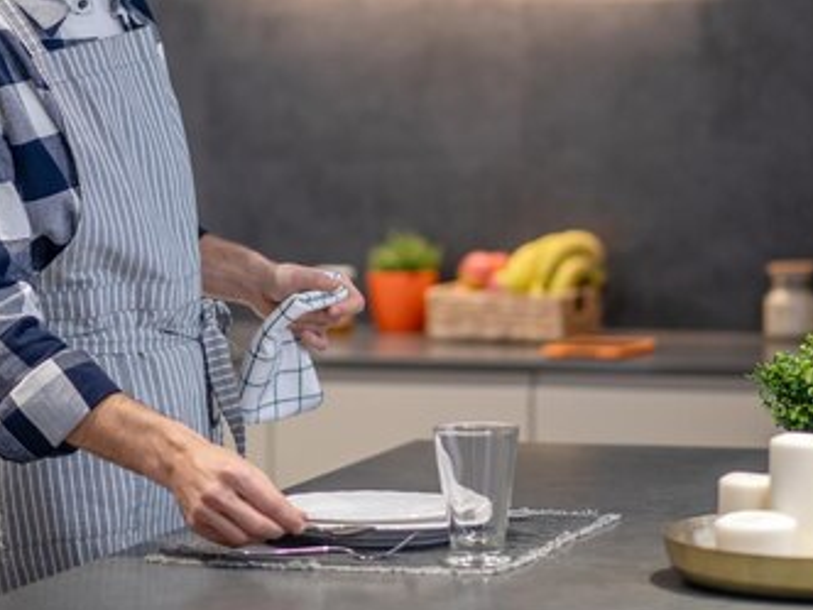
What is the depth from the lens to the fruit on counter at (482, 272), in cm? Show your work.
Opposite edges: (458, 265), (505, 265)
Actual size parallel to the image plane ~ 8.7 cm
Size in the image = 505 - 458 = 47 px
Focal length ~ 2490 px
Distance from the camera = focal length * actual size / size in the image = 2490 * 8.7 / 47 = 460.9 cm
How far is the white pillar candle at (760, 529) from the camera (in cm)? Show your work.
Opposite edges: (713, 528), (797, 533)
Actual size parallel to the image plane ~ 6.5 cm
Size in the image = sqrt((797 - 713)**2 + (533 - 528)**2) = 84 px
Distance from the camera = focal length * actual size / size in the image = 2490 * 6.5 / 84 = 192.7 cm
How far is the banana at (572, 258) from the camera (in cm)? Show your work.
Opposite edges: (568, 229), (568, 293)
Actual size parallel to the image plane ~ 11.9 cm
Size in the image = 293 - 229 = 64 px
Distance from the camera = focal length * actual size / size in the image = 2490 * 11.9 / 64 = 463.0 cm
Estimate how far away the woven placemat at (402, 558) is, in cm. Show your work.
Opposite edges: (146, 561), (621, 516)
Actual size parallel to the image plane ~ 39.2 cm
Size in the image = sqrt((621 - 146)**2 + (561 - 516)**2) = 477 px
Distance from the camera = focal length * actual size / size in the image = 2490 * 39.2 / 477 = 204.6 cm
